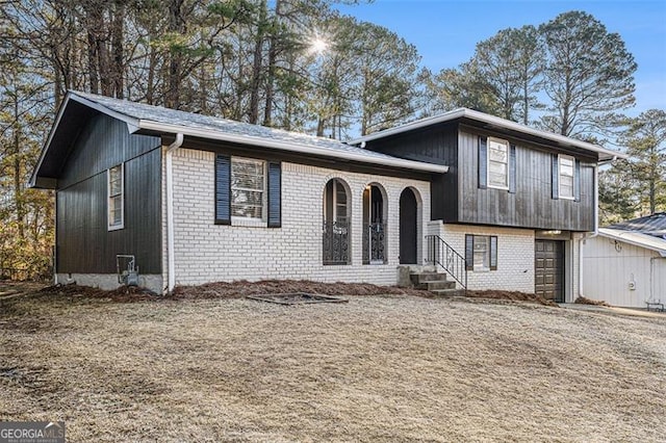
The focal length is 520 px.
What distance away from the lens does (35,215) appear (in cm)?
2120

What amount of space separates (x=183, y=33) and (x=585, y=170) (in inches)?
560

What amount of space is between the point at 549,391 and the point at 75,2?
45.0ft

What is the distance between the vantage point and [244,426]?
345 centimetres

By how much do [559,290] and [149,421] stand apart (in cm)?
1626

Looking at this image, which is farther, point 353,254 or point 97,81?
point 97,81

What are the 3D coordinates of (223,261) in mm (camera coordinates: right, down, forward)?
(-2078, 758, 9852)

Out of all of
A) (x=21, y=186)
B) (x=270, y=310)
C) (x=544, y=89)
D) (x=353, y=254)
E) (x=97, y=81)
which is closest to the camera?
(x=270, y=310)

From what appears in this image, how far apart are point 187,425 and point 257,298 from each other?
500cm

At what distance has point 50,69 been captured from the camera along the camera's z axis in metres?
19.2

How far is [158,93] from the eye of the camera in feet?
63.6

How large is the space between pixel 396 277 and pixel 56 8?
11.0 metres

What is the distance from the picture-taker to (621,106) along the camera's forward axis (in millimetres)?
26922

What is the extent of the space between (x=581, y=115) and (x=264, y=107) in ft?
55.8

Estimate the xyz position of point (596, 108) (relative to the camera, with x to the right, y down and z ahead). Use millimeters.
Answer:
(13874, -5938, 27375)

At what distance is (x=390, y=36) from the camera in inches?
997

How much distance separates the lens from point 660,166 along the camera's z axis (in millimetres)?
31828

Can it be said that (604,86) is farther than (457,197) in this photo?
Yes

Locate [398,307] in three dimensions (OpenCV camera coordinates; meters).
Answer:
(1.05, 1.39, 8.43)

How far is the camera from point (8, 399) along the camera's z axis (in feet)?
12.7

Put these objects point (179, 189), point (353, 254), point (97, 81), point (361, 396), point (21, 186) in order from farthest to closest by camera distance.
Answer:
1. point (21, 186)
2. point (97, 81)
3. point (353, 254)
4. point (179, 189)
5. point (361, 396)

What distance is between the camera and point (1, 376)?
14.6 feet

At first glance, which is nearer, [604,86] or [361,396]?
[361,396]
